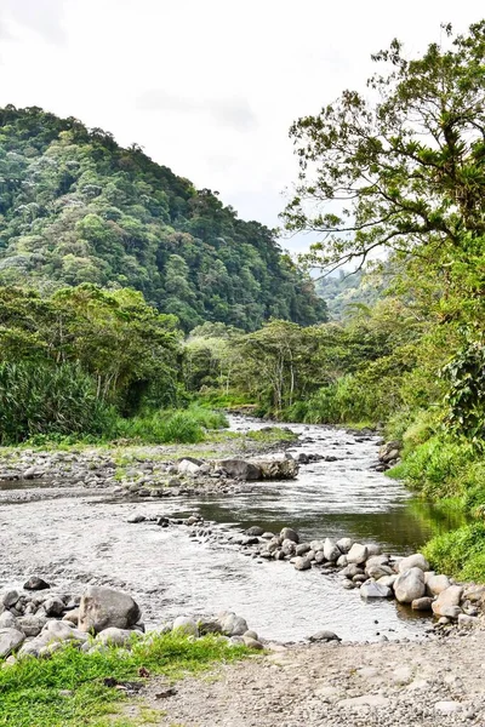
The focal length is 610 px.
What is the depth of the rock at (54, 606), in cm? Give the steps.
Endpoints: (42, 606), (65, 606)
Physical size ≈ 26.5 cm
Size in pixels = 65 - 42 = 23 px
Distance from the camera = focal length * physical size / size in pixels = 610 * 26.5 / 23 = 702.8 cm
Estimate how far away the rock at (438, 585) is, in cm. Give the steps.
Endpoints: (425, 584), (450, 584)
Physical size ≈ 31.6 cm
Size in pixels = 450 - 425 = 25 px
Distance from the camera = focal length * physical size / size in pixels = 610 * 31.6 / 25 = 771.0 cm
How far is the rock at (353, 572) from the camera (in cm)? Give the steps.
Endpoints: (341, 574), (363, 569)
Physical size ≈ 32.7 cm
Size in pixels = sqrt((363 - 341)^2 + (574 - 569)^2) = 23 px
Distance from the camera = focal length * physical size / size in pixels = 610 * 32.7 / 23 = 867.3 cm
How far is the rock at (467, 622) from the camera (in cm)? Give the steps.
Endpoints: (457, 619), (479, 623)
Physical size ≈ 24.7 cm
Size in pixels = sqrt((479 - 457)^2 + (623 - 619)^2) = 22 px
Distance from the camera = focal length * physical size / size in pixels = 610 * 24.7 / 22 = 684.9 cm
